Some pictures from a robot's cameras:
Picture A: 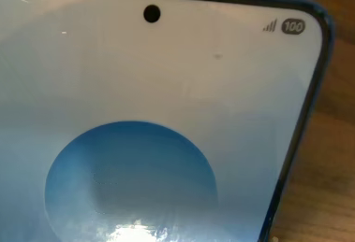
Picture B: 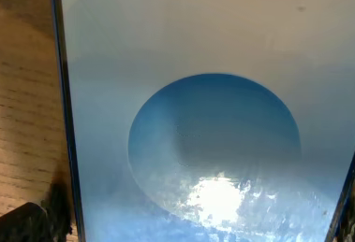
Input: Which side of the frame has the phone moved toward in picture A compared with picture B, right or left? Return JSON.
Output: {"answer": "left"}
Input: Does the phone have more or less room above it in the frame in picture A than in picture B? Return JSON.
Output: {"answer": "more"}
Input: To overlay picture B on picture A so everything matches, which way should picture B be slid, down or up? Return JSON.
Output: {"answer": "down"}
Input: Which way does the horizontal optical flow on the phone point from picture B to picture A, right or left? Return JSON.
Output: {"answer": "left"}
